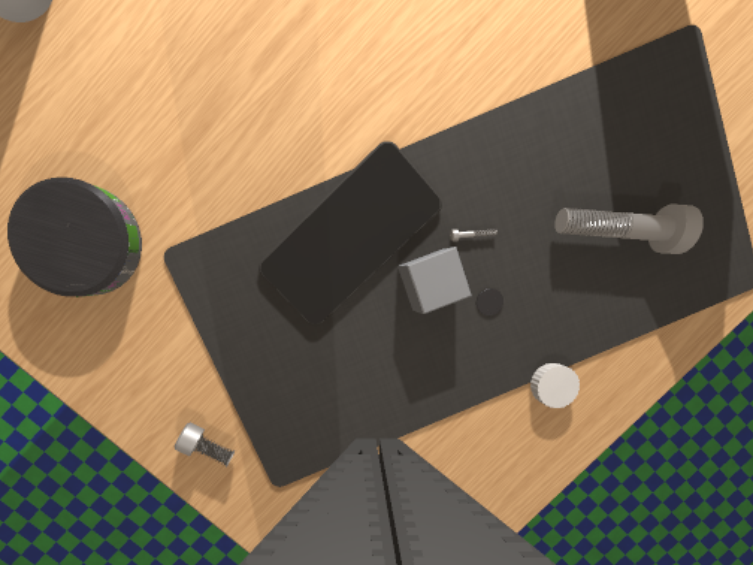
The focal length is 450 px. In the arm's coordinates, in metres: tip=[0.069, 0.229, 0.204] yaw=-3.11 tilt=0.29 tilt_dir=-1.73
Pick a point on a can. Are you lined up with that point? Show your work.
Can: at (73, 238)
Where the gripper would land: (329, 322)
Error right in the picture ≈ -0.185 m
Error up in the picture ≈ 0.065 m
Picture right, in the arm's axes = (cos(yaw), sin(yaw)) = (cos(-3.11), sin(-3.11)) = (-1.000, -0.032)
Picture up, in the arm's axes = (-sin(yaw), cos(yaw)) = (0.032, -1.000)
Move = error right × picture right + error up × picture up = -0.185 × (-1.000, -0.032) + 0.065 × (0.032, -1.000) = (0.187, -0.059) m
Target = tip + move = (0.069, 0.229) + (0.187, -0.059) = (0.256, 0.170) m
Length of the move = √(0.187² + (-0.059)²) = 0.196 m
Lined up (within 0.02 m)? 0.196 ≥ 0.02, so no
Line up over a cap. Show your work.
Cap: at (555, 384)
Where the gripper would land: (329, 322)
Error right in the picture ≈ 0.192 m
Error up in the picture ≈ -0.051 m
Picture right, in the arm's axes = (cos(yaw), sin(yaw)) = (cos(-3.11), sin(-3.11)) = (-1.000, -0.032)
Picture up, in the arm's axes = (-sin(yaw), cos(yaw)) = (0.032, -1.000)
Move = error right × picture right + error up × picture up = 0.192 × (-1.000, -0.032) + (-0.051) × (0.032, -1.000) = (-0.194, 0.045) m
Target = tip + move = (0.069, 0.229) + (-0.194, 0.045) = (-0.125, 0.274) m
Length of the move = √((-0.194)² + 0.045²) = 0.199 m
Lined up before moving (within 0.02 m)? 0.199 ≥ 0.02, so no
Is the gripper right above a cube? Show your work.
Cube: at (435, 280)
Where the gripper would land: (329, 322)
Error right in the picture ≈ 0.078 m
Error up in the picture ≈ 0.037 m
Picture right, in the arm's axes = (cos(yaw), sin(yaw)) = (cos(-3.11), sin(-3.11)) = (-1.000, -0.032)
Picture up, in the arm's axes = (-sin(yaw), cos(yaw)) = (0.032, -1.000)
Move = error right × picture right + error up × picture up = 0.078 × (-1.000, -0.032) + 0.037 × (0.032, -1.000) = (-0.077, -0.039) m
Target = tip + move = (0.069, 0.229) + (-0.077, -0.039) = (-0.008, 0.190) m
Length of the move = √((-0.077)² + (-0.039)²) = 0.086 m
Lined up (within 0.02 m)? 0.086 ≥ 0.02, so no
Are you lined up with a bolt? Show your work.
Bolt: at (472, 233)
Where the gripper would land: (329, 322)
Error right in the picture ≈ 0.115 m
Error up in the picture ≈ 0.073 m
Picture right, in the arm's axes = (cos(yaw), sin(yaw)) = (cos(-3.11), sin(-3.11)) = (-1.000, -0.032)
Picture up, in the arm's axes = (-sin(yaw), cos(yaw)) = (0.032, -1.000)
Move = error right × picture right + error up × picture up = 0.115 × (-1.000, -0.032) + 0.073 × (0.032, -1.000) = (-0.113, -0.077) m
Target = tip + move = (0.069, 0.229) + (-0.113, -0.077) = (-0.044, 0.152) m
Length of the move = √((-0.113)² + (-0.077)²) = 0.137 m
Lined up (within 0.02 m)? 0.137 ≥ 0.02, so no
